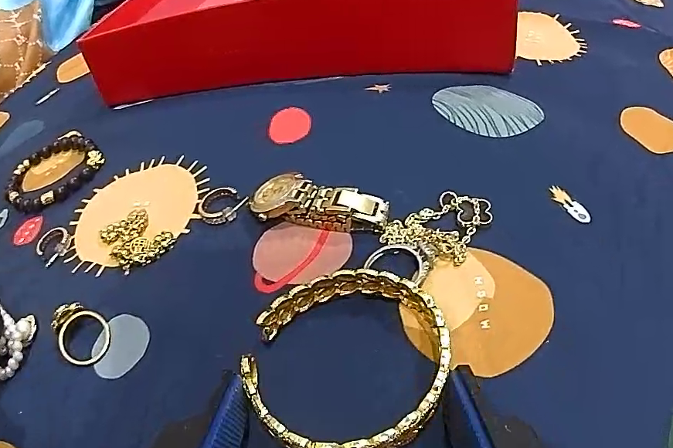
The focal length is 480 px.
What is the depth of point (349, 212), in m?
0.165
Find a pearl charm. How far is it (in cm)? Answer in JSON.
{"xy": [19, 331], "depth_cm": 15.2}
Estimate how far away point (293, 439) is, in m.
0.116
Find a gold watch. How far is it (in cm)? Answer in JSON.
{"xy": [294, 199], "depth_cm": 16.8}
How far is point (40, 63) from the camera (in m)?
0.374
